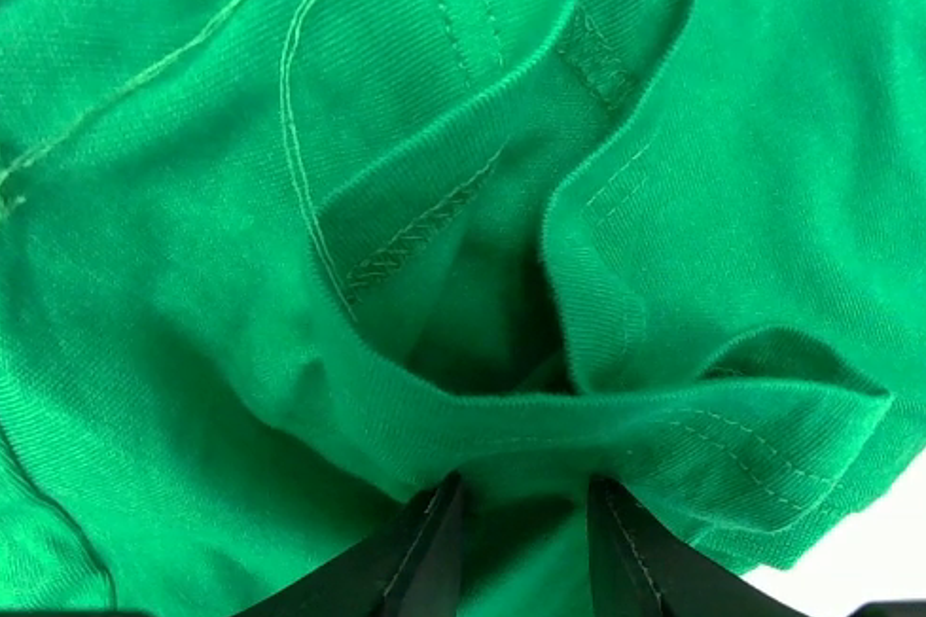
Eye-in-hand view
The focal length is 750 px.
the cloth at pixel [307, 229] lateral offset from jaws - Left 3.6 centimeters.
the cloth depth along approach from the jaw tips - 2.0 centimeters.
